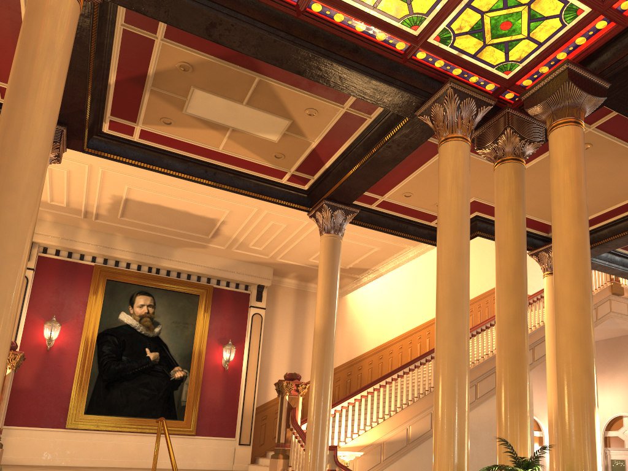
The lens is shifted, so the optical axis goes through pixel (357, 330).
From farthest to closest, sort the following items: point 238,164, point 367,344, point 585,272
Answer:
point 367,344, point 238,164, point 585,272

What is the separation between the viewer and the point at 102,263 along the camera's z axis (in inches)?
454

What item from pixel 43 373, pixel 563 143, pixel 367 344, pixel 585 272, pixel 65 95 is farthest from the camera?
pixel 367 344

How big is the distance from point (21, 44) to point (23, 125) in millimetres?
680

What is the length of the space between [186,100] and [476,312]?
38.7 ft

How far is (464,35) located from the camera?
5.49m

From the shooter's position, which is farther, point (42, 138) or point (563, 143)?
point (563, 143)

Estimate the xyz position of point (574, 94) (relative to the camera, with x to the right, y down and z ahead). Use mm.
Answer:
(2204, -2422, 5465)

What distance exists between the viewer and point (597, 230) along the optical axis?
9.81 m

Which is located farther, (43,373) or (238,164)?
(43,373)

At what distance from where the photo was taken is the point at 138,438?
11.2 meters

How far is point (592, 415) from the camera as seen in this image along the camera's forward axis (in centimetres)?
481

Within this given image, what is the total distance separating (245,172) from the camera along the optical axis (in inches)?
327

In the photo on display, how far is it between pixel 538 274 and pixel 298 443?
41.4 ft

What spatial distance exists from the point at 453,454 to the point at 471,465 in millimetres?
6120

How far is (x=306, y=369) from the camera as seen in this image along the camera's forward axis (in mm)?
13563

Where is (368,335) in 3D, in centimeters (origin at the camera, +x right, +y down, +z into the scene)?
(36, 14, 1463)

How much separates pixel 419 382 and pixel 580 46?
8.47 meters

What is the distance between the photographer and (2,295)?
3.54 metres

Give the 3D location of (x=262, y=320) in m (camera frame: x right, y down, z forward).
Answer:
(-2.25, -0.24, 12.88)

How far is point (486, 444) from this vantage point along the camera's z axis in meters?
11.1

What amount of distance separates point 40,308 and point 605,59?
34.9 feet

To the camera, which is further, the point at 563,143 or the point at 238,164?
the point at 238,164
